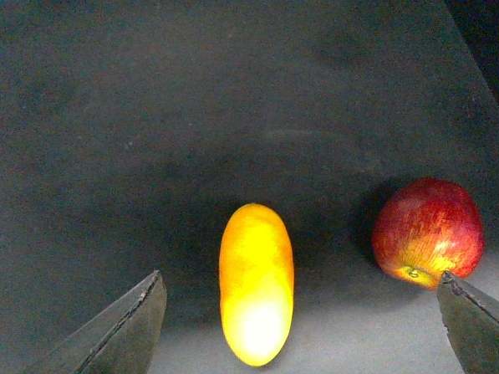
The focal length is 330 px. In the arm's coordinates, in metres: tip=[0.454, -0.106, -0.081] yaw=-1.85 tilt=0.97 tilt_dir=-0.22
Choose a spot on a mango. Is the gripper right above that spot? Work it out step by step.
Mango: at (257, 284)
Going straight down, the gripper lands at: (292, 327)
Offset right in the image ≈ -0.024 m
Offset up in the image ≈ 0.024 m
Image right, in the arm's axes = (cos(yaw), sin(yaw)) = (cos(-1.85), sin(-1.85)) = (-0.276, -0.961)
Image up, in the arm's axes = (-sin(yaw), cos(yaw)) = (0.961, -0.276)
Move = offset right × image right + offset up × image up = -0.024 × (-0.276, -0.961) + 0.024 × (0.961, -0.276) = (0.030, 0.016) m
New position = tip + move = (0.454, -0.106) + (0.030, 0.016) = (0.484, -0.090) m
Distance to move = √(0.030² + 0.016²) = 0.034 m
Lined up (within 0.02 m)? 0.034 ≥ 0.02, so no
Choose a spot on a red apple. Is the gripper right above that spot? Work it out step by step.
Red apple: at (428, 230)
Going straight down, the gripper lands at: (292, 327)
Offset right in the image ≈ 0.091 m
Offset up in the image ≈ 0.059 m
Image right, in the arm's axes = (cos(yaw), sin(yaw)) = (cos(-1.85), sin(-1.85)) = (-0.276, -0.961)
Image up, in the arm's axes = (-sin(yaw), cos(yaw)) = (0.961, -0.276)
Move = offset right × image right + offset up × image up = 0.091 × (-0.276, -0.961) + 0.059 × (0.961, -0.276) = (0.032, -0.104) m
New position = tip + move = (0.454, -0.106) + (0.032, -0.104) = (0.486, -0.210) m
Distance to move = √(0.032² + (-0.104)²) = 0.109 m
Lined up (within 0.02 m)? 0.109 ≥ 0.02, so no
